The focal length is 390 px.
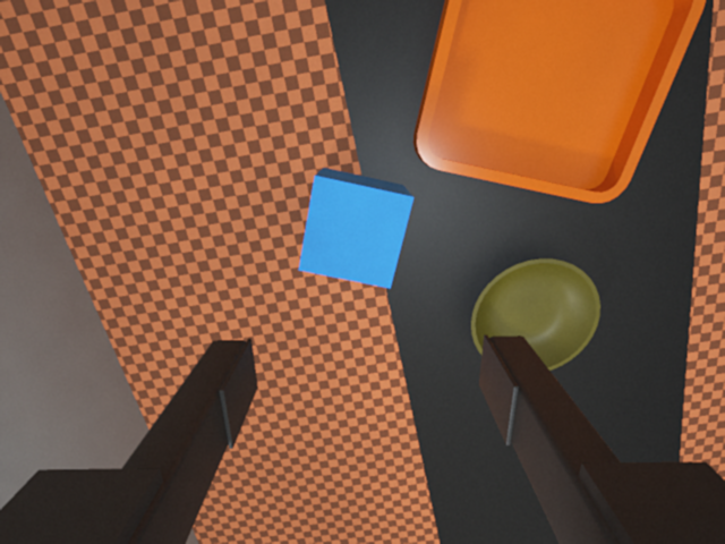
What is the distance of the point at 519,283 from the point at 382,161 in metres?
0.14

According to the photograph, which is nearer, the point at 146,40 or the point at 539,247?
the point at 146,40

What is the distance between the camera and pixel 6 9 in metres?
0.23

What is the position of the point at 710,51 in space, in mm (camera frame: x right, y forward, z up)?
(219, 244, 139)

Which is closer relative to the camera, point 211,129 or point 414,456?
point 211,129

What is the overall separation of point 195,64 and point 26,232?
14.57 inches

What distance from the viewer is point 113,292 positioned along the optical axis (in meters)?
0.30

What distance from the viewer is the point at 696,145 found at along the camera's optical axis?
263 millimetres

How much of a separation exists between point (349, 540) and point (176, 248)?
12.84 inches

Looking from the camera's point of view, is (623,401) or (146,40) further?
(623,401)

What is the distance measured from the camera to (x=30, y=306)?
0.45m

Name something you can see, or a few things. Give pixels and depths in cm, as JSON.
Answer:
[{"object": "tray", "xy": [551, 90], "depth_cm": 24.8}, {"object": "block", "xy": [355, 227], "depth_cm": 22.3}, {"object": "bowl", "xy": [539, 308], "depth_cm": 29.9}]

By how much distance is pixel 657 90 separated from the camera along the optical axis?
0.771ft

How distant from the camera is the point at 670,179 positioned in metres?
0.27

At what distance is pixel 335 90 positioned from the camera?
9.85 inches

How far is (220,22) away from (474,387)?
32.1 cm

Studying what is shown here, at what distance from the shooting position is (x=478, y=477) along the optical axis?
36.0 centimetres

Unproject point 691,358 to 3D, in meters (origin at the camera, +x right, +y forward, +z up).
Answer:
(0.271, 0.320, -0.071)
